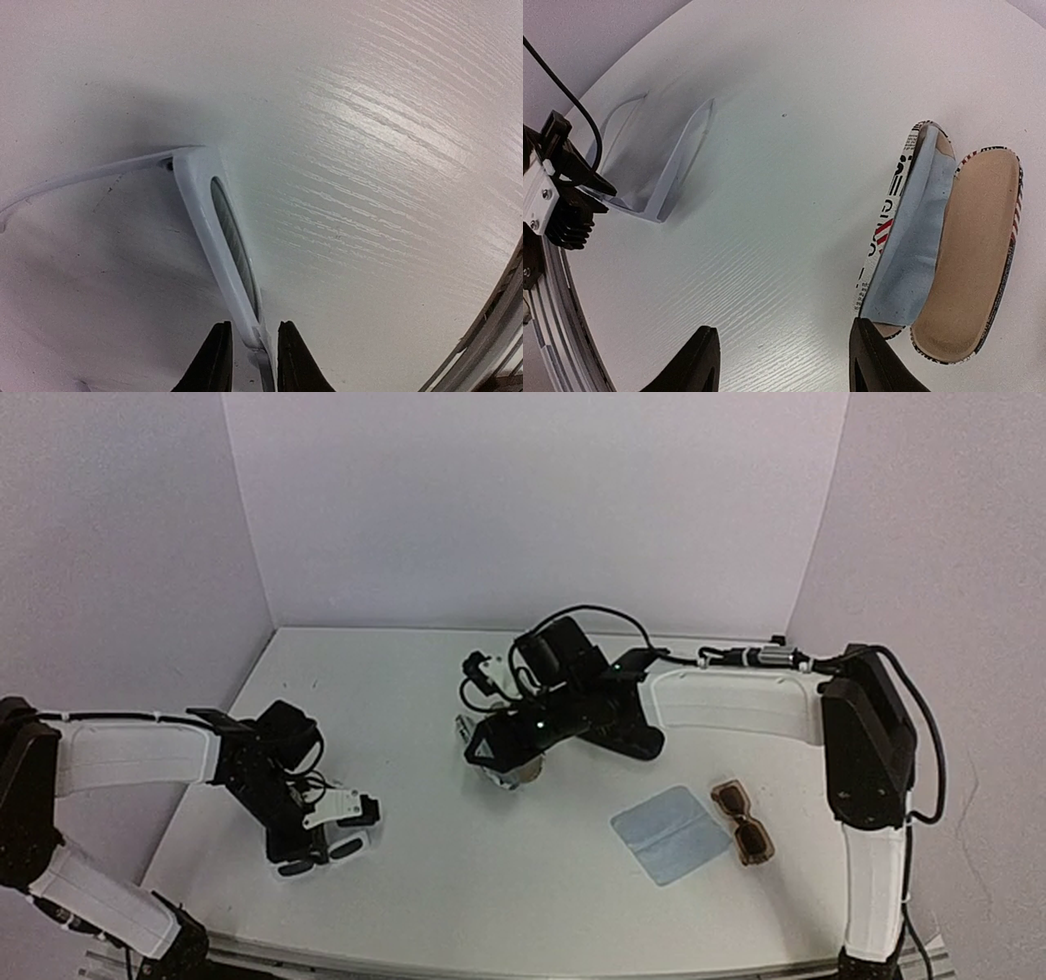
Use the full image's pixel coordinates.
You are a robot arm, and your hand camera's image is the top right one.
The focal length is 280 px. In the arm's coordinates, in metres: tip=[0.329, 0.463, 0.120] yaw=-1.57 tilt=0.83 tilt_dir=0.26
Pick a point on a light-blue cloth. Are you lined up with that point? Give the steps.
Light-blue cloth: at (907, 254)
Where the gripper would land if lowered vertically: (819, 313)
Error right in the image ≈ 0.068 m
Error up in the image ≈ 0.039 m
Image right, in the arm's axes = (cos(yaw), sin(yaw)) = (cos(-1.57), sin(-1.57)) = (0.001, -1.000)
Image up, in the arm's axes = (-sin(yaw), cos(yaw)) = (1.000, 0.001)
Move = error right · image right + error up · image up = 0.068 · (0.001, -1.000) + 0.039 · (1.000, 0.001) = (0.039, -0.068) m
Goal = tip + move = (0.329, 0.463) + (0.039, -0.068) = (0.368, 0.395) m
Distance to move = √(0.039² + (-0.068)²) = 0.078 m
Lined up (within 0.02 m)? 0.078 ≥ 0.02, so no
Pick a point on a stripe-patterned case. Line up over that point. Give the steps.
Stripe-patterned case: at (972, 254)
Where the gripper would land if lowered vertically: (819, 313)
Error right in the image ≈ 0.115 m
Error up in the image ≈ 0.032 m
Image right, in the arm's axes = (cos(yaw), sin(yaw)) = (cos(-1.57), sin(-1.57)) = (0.001, -1.000)
Image up, in the arm's axes = (-sin(yaw), cos(yaw)) = (1.000, 0.001)
Move = error right · image right + error up · image up = 0.115 · (0.001, -1.000) + 0.032 · (1.000, 0.001) = (0.032, -0.115) m
Goal = tip + move = (0.329, 0.463) + (0.032, -0.115) = (0.361, 0.348) m
Distance to move = √(0.032² + (-0.115)²) = 0.119 m
Lined up before moving (within 0.02 m)? 0.119 ≥ 0.02, so no
